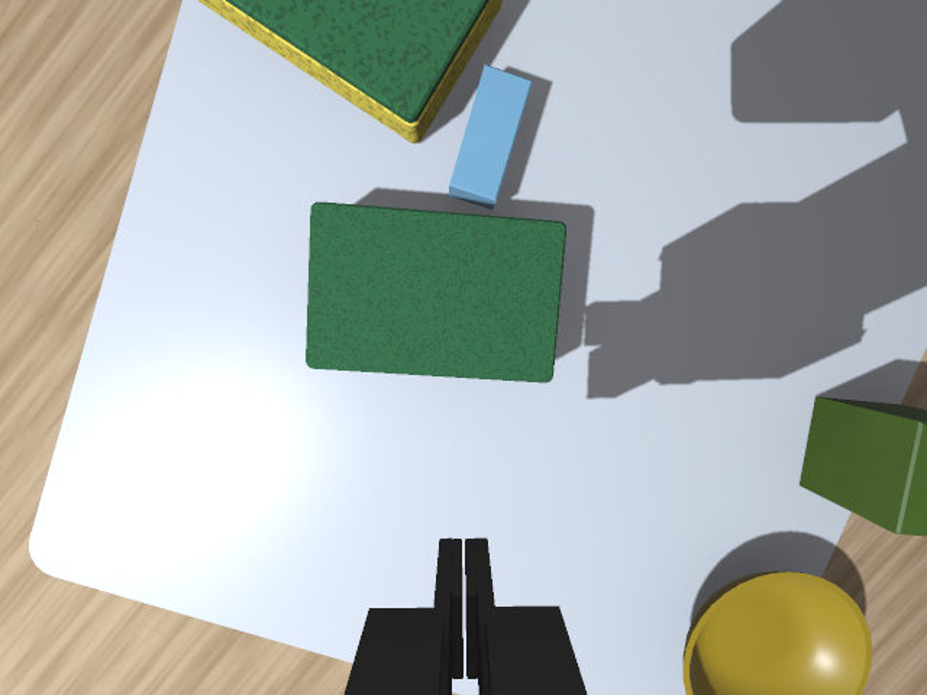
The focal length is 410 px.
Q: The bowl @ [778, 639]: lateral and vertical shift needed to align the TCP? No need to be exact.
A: 6 inches right and 4 inches down, then it's aligned.
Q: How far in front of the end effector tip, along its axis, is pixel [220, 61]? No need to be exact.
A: 4 inches or so.
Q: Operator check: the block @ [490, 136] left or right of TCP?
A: Right for the block @ [490, 136].
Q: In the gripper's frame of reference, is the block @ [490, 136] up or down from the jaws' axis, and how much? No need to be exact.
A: Moving 5 inches up aligns it.
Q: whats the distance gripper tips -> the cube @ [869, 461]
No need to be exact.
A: That's about 7 inches.
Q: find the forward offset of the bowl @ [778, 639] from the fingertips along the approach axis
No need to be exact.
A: Looks like 3 inches.
